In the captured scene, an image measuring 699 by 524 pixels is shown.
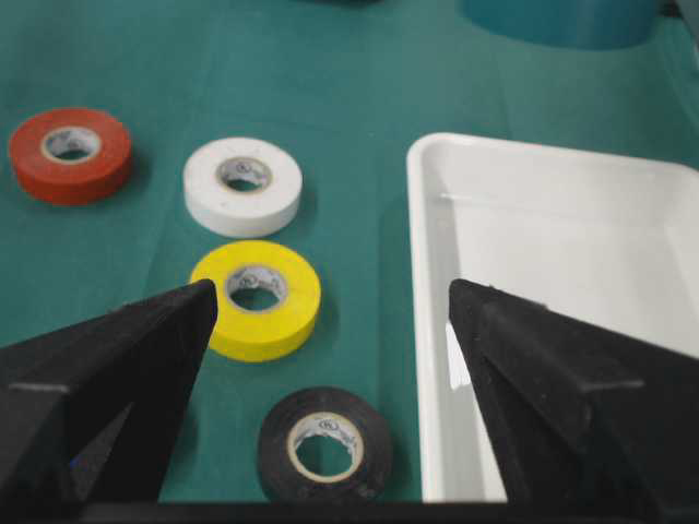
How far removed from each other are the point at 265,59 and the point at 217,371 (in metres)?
0.293

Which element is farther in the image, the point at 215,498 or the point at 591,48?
the point at 591,48

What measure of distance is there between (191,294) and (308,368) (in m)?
0.255

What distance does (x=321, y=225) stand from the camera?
45.9 cm

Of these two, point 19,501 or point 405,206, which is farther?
point 405,206

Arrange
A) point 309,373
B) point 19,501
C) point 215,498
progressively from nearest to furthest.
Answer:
point 19,501, point 215,498, point 309,373

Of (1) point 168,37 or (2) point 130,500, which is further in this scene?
(1) point 168,37

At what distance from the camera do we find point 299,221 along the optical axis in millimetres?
458

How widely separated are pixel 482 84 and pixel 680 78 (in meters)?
0.203

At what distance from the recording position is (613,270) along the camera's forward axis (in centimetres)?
47.4

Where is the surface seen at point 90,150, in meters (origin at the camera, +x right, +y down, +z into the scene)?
(-0.165, -0.078, 0.458)

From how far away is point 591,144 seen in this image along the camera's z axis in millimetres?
562

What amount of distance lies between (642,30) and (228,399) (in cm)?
56.0

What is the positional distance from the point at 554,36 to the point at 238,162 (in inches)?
14.19

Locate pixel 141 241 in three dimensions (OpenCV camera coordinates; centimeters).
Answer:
(-12.3, -1.8, 42.7)

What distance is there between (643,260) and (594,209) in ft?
0.162

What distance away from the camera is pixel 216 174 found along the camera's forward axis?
0.450 m

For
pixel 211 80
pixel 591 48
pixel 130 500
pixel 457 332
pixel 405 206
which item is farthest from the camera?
pixel 591 48

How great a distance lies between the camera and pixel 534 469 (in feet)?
0.386

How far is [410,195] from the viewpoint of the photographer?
0.434 meters

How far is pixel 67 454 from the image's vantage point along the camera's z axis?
0.090m

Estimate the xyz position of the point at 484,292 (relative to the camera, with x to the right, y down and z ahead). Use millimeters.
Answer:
(27, 4, 136)

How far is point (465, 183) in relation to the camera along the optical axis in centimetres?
48.9
